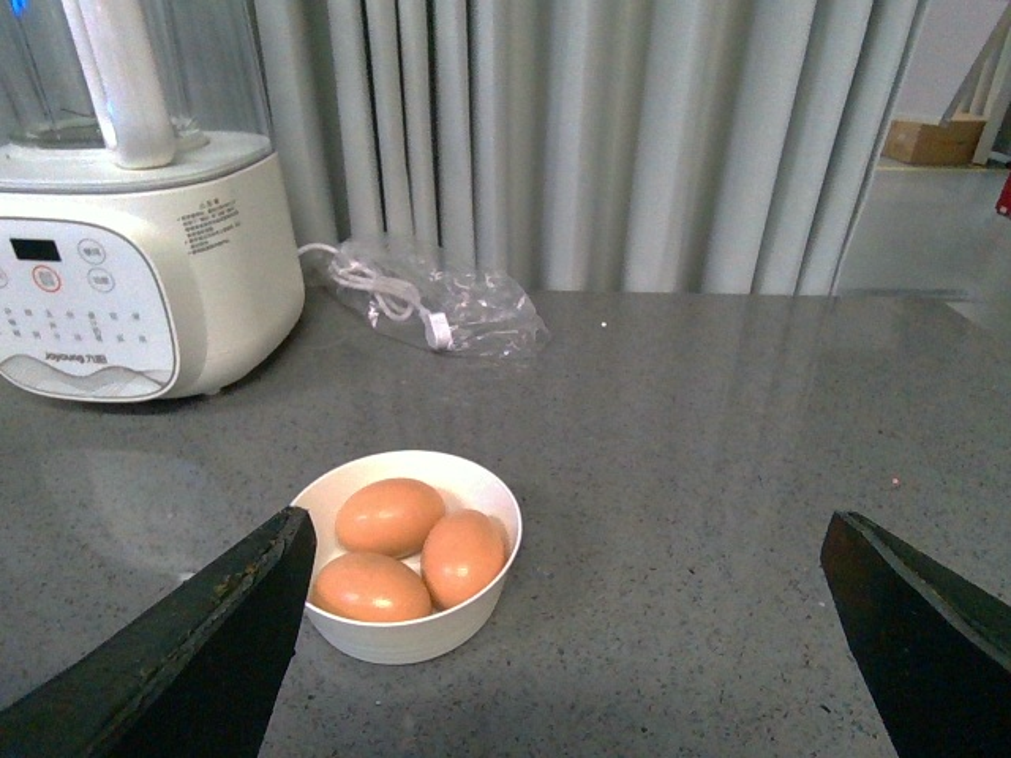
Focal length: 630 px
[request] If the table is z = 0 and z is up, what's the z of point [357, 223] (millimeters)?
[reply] 72mm
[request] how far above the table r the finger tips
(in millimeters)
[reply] 190mm
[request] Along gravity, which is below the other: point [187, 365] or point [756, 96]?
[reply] point [187, 365]
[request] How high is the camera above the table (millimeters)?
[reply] 261mm
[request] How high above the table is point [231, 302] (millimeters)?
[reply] 81mm
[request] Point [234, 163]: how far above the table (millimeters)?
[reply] 169mm
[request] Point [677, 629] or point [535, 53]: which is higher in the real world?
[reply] point [535, 53]
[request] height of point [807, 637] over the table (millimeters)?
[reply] 0mm
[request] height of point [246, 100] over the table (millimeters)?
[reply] 197mm
